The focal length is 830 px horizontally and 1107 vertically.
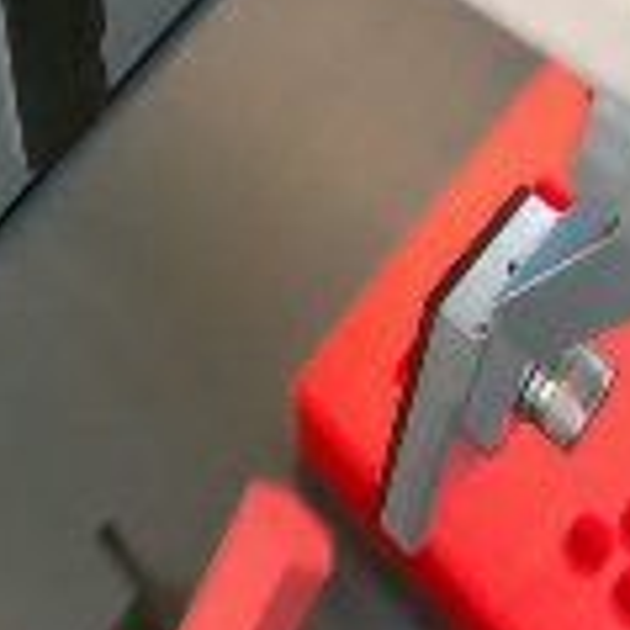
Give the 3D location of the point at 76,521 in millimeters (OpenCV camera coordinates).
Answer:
(-110, 71, 367)

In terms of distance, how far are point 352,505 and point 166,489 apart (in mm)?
84

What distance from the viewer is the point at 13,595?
0.355 metres

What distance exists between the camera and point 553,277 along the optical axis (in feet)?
0.345

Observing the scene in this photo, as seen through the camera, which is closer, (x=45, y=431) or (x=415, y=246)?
(x=415, y=246)

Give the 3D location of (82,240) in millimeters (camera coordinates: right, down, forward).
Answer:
(-120, -29, 421)

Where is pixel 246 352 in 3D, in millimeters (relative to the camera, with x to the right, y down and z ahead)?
(-33, 14, 396)

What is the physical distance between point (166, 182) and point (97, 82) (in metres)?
0.274

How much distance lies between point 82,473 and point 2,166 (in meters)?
0.133

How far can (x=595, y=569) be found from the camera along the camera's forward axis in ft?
1.027

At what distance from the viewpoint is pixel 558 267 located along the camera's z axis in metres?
0.105

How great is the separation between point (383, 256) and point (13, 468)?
0.636ft

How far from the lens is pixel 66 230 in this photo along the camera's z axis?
42.4 centimetres

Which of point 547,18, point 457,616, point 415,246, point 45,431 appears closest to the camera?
point 547,18

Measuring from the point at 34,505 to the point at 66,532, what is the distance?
19 millimetres

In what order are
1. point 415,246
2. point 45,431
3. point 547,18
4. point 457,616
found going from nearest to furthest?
point 547,18 → point 457,616 → point 415,246 → point 45,431

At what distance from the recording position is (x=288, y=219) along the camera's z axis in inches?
16.56

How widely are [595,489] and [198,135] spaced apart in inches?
9.34

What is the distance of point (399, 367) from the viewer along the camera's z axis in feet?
1.106

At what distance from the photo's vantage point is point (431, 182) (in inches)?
16.75

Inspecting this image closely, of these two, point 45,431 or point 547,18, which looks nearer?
point 547,18

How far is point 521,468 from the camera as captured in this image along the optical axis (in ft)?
1.050
